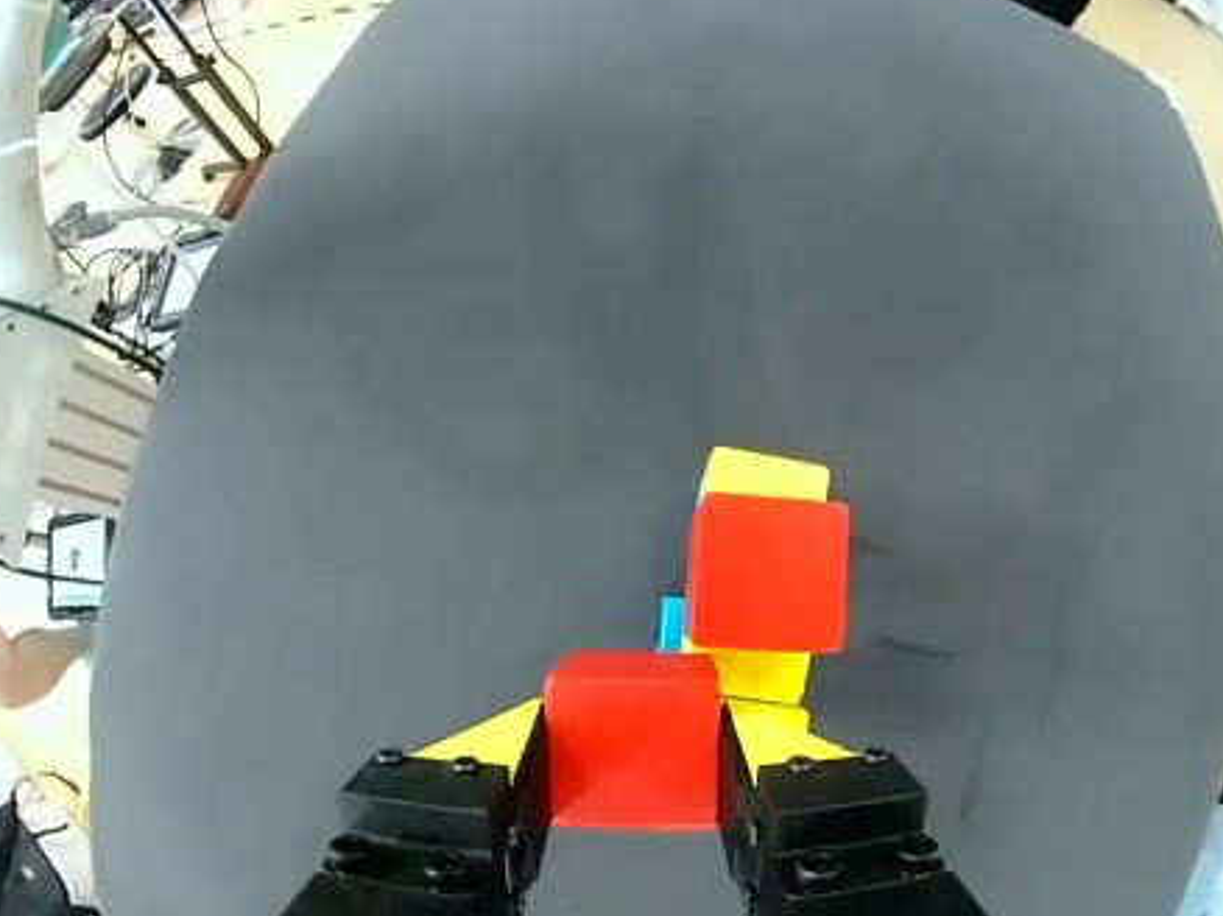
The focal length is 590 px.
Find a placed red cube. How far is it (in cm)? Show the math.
Pixel: (763, 557)
Edges: (687, 570), (846, 576)
Span in the image = √((846 − 687)² + (576 − 570)²) = 159 px
Actual span ≈ 3.1 cm
Depth = focal length × actual span ÷ span in the image = 590 × 3.1 ÷ 159 = 11.5 cm
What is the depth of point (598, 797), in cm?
10.2
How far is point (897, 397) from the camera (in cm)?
23.8
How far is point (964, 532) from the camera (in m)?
0.226
